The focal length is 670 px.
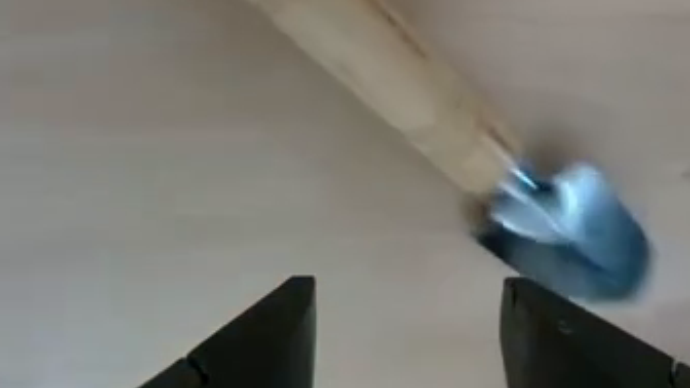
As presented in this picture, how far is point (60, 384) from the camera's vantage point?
0.188m

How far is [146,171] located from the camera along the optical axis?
5.96 inches

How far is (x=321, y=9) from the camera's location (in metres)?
0.131

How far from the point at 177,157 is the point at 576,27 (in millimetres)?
94

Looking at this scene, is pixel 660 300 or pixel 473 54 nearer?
pixel 473 54

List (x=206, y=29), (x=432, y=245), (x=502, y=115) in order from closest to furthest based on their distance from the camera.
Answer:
(x=206, y=29)
(x=502, y=115)
(x=432, y=245)

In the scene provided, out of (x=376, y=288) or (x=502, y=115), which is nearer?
(x=502, y=115)

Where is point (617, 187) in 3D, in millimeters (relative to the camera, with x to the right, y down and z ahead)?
(74, -2, 180)

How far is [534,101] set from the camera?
0.158m

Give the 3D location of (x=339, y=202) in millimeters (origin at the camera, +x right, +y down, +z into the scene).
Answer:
(-1, 2, 166)

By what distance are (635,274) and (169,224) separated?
0.432 feet

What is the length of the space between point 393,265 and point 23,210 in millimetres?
93

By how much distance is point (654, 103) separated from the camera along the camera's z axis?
0.540ft

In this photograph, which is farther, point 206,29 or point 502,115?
point 502,115

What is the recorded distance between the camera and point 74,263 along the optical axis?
0.164 metres

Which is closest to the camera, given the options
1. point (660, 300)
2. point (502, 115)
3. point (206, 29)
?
point (206, 29)

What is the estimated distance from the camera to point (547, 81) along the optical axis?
0.155 metres

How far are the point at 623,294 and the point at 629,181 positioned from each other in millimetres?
38

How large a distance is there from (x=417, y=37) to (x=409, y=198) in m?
0.044

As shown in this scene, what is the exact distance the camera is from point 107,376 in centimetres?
18.9

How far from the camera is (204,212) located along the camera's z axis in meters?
0.161

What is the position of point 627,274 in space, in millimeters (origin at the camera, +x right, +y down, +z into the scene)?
(81, 23, 190)
